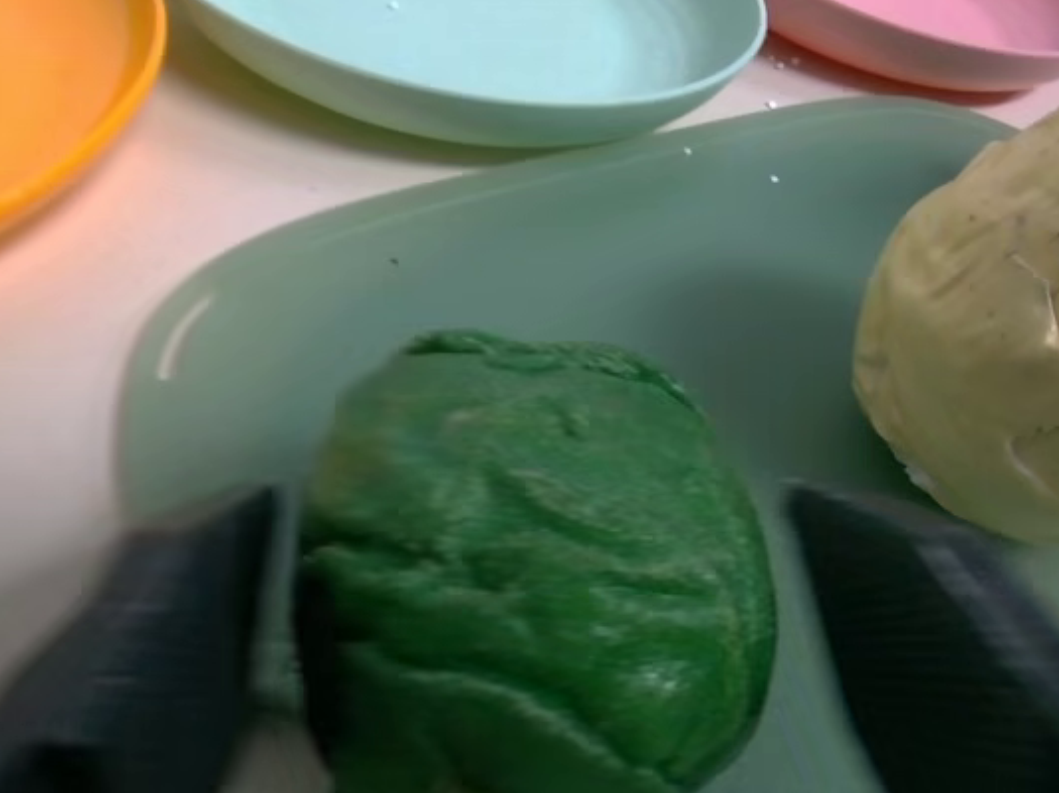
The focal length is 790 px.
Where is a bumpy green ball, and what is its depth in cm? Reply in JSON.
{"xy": [534, 577], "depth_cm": 7.5}
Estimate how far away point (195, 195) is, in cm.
17.6
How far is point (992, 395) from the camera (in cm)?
12.3
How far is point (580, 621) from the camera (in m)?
0.074
